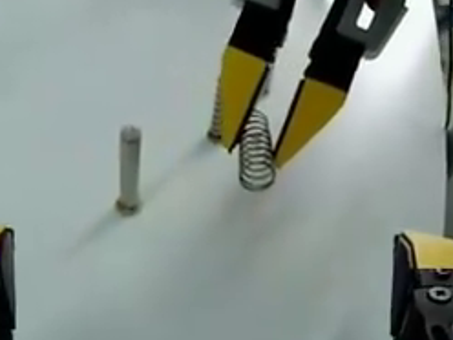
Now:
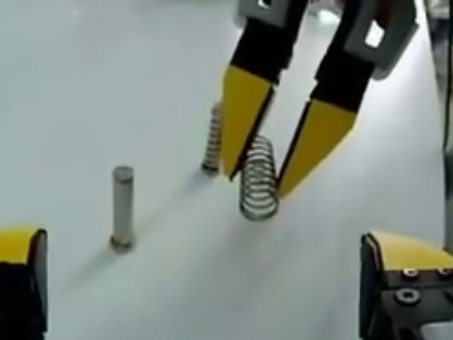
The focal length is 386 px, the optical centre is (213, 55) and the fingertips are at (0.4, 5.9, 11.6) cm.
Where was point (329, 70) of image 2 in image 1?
[322, 50]
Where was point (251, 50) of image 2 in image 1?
[247, 31]
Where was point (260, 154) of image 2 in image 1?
[257, 128]
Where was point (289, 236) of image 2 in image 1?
[287, 207]
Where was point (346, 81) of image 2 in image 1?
[337, 60]
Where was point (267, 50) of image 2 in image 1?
[263, 30]
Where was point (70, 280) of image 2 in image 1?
[74, 244]
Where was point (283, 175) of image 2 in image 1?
[278, 148]
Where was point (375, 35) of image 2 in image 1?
[366, 17]
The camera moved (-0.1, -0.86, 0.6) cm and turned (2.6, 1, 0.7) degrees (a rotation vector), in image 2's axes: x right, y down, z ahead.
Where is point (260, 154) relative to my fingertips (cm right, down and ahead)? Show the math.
Match in image 1: (257, 128)
Lens distortion: small
With the camera's turn undone = (257, 128) rotated by (-2.6, -1, -0.7) degrees = (252, 146)
Disparity in x = 252 - 260 = -8 px, too small to triangulate
Estimated depth ≈ 17.2 cm
Right of the camera ≈ 2.1 cm
Down from the camera ≈ 4.6 cm
From the fingertips = (right, down, depth) - fingertips = (2.1, 4.6, 17.2) - (0.4, 5.9, 11.6) = (1.7, -1.3, 5.6) cm
Is that point where the fingertips would close? no
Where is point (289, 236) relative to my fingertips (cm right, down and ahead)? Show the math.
Match in image 1: (287, 207)
Lens distortion: too large to triangulate
Estimated depth ≈ 23.2 cm
Right of the camera ≈ 5.0 cm
Down from the camera ≈ 12.0 cm
From the fingertips = (right, down, depth) - fingertips = (5.0, 12.0, 23.2) - (0.4, 5.9, 11.6) = (4.6, 6.1, 11.6) cm
Is that point where the fingertips would close? no
